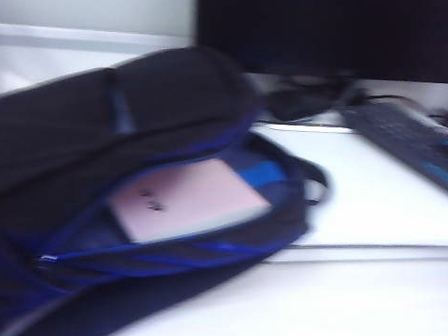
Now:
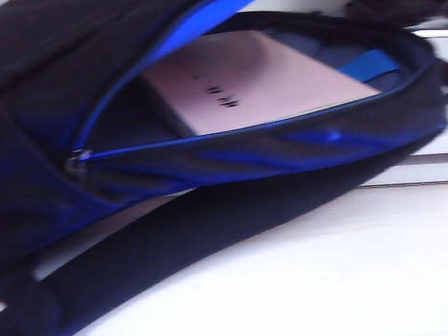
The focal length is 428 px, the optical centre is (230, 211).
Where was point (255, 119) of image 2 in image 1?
[173, 225]
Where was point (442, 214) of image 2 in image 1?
[307, 288]
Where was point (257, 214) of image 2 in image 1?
[172, 291]
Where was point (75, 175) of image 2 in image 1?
[40, 272]
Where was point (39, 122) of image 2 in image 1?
[17, 237]
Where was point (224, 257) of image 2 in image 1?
[146, 321]
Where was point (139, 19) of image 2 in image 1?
[93, 176]
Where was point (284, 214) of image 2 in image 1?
[191, 291]
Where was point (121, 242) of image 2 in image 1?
[69, 311]
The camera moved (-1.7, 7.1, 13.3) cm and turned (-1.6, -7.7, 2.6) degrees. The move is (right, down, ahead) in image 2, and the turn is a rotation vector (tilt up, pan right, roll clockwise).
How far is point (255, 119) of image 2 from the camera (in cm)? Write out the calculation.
In image 1: (173, 225)
Lens distortion: small
Without the rotation = (173, 225) rotated by (1.6, 7.7, -2.6) degrees = (231, 214)
Parallax in y = 214 - 119 = 95 px
Pixels from centre = 214 - 211 = 3 px
Depth = (focal length * move down - pixels from centre * move ahead) / parallax = (428 * 7.1 - 3 * 13.3) / 95 = (3038.8 - 39.9) / 95 = 2998.9 / 95 = 31.6 cm
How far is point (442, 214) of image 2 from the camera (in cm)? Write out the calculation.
In image 1: (307, 288)
Lens distortion: small
Without the rotation = (307, 288) rotated by (1.6, 7.7, -2.6) degrees = (371, 273)
Parallax in x = 371 - 442 = -71 px
Pixels from centre = 371 - 230 = 141 px
Depth = (focal length * move right - pixels from centre * move ahead) / parallax = (428 * (-1.7) - 141 * 13.3) / (-71) = (-727.6 - 1875.3) / (-71) = -2602.9 / (-71) = 36.7 cm
